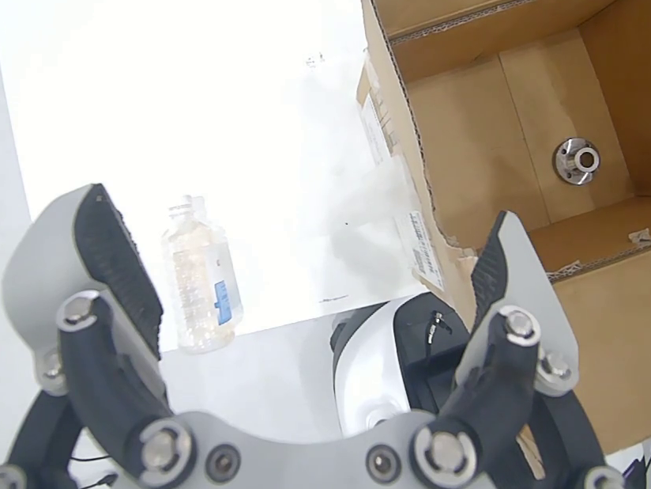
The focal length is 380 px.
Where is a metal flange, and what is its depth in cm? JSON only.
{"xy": [578, 160], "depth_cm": 43.7}
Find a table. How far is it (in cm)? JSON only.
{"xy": [171, 13], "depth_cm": 48.2}
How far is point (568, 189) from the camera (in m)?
0.456
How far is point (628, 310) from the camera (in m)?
0.281
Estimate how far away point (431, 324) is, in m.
0.829
